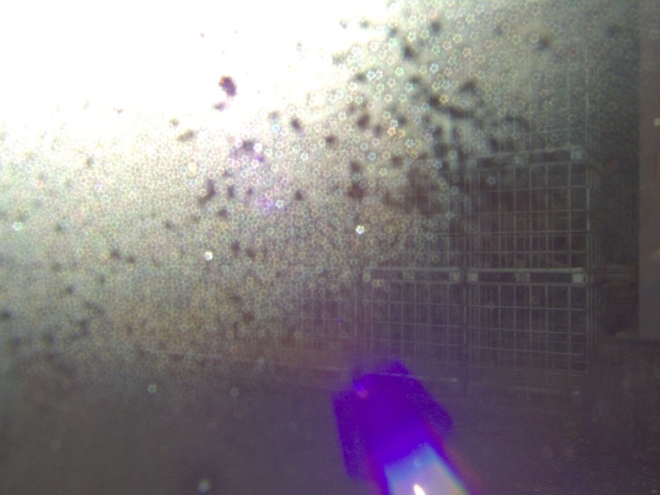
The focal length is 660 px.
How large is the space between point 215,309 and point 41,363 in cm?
273

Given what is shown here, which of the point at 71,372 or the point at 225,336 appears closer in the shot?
the point at 71,372

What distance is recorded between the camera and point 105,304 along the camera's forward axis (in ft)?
34.1

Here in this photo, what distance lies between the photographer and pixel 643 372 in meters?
5.06

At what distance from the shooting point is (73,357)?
31.4 feet

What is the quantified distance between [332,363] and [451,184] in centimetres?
259

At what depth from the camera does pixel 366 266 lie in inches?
356

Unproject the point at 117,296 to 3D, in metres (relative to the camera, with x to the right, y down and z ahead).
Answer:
(-3.17, 0.71, 9.67)

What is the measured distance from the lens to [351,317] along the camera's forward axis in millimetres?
9509

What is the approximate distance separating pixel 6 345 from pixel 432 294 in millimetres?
7043

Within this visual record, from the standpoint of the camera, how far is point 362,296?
9.04 m

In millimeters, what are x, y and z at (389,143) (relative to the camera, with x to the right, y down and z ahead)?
(726, -1241, 8229)

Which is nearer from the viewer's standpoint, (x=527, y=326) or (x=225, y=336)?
(x=527, y=326)

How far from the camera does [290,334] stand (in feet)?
31.5

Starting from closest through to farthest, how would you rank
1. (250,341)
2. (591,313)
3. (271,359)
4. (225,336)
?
(591,313) → (271,359) → (225,336) → (250,341)

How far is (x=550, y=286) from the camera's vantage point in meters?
7.94

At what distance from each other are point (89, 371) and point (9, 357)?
2039 mm

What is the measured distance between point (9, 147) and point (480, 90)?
1777 cm

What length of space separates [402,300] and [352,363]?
1.06 meters

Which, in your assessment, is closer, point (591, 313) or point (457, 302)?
point (591, 313)

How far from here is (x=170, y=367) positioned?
8701mm

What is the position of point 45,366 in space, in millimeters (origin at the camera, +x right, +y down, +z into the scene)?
(-3967, 1599, 9001)

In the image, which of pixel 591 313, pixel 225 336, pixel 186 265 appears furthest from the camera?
pixel 186 265
